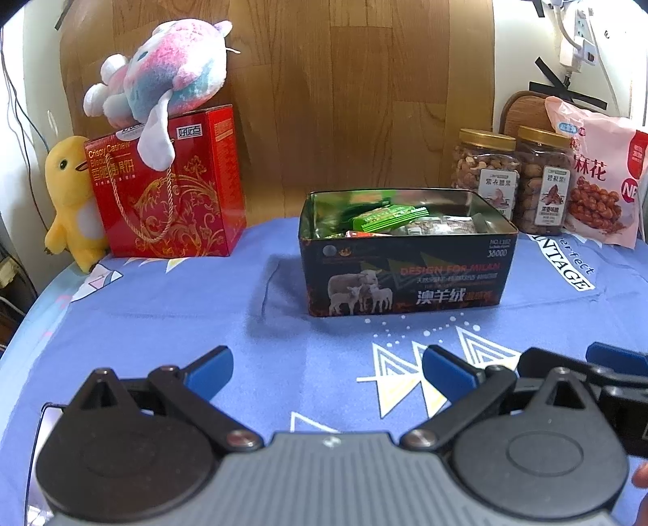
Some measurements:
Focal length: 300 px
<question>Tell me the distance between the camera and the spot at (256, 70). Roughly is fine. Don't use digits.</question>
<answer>Fourteen inches.</answer>
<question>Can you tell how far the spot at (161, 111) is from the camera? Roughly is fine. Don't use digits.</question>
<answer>Ten inches.</answer>
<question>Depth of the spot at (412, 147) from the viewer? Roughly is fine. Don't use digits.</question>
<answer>Eighteen inches.</answer>
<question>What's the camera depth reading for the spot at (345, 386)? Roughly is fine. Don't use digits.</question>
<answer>Nine inches.</answer>
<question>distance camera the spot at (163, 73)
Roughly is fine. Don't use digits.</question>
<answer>Nine inches.</answer>
